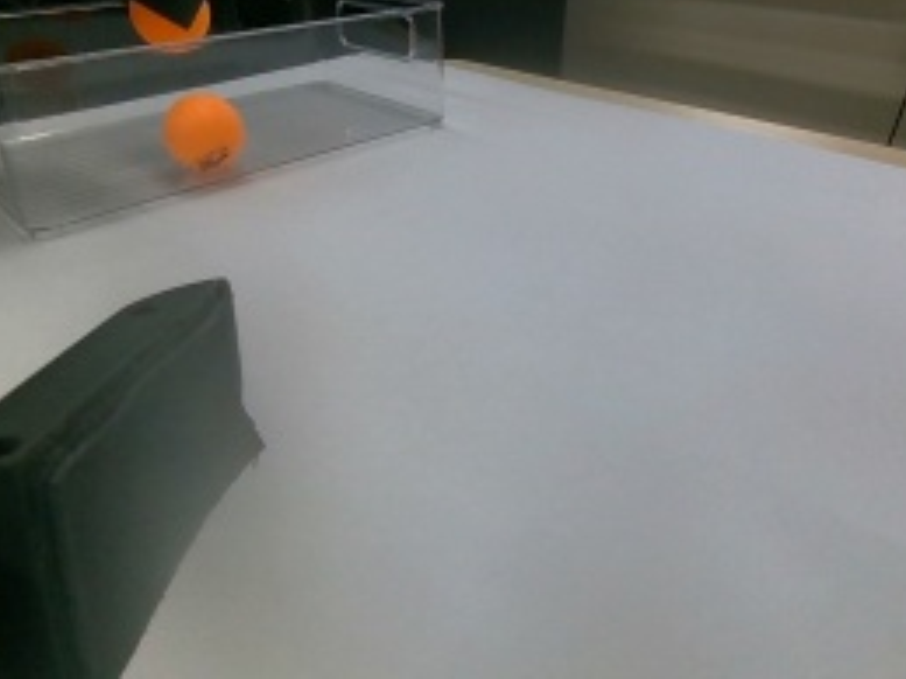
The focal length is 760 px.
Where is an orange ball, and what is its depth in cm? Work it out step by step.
Position in the image: (201, 124)
Opposite edges: (166, 131), (243, 131)
Span in pixels = 243 - 166 = 77 px
True span ~ 3.7 cm
Depth = focal length * true span / span in pixels = 760 * 3.7 / 77 = 36.5 cm
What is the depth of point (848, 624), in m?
0.17
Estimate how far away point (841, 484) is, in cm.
20.3
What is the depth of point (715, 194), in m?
0.39
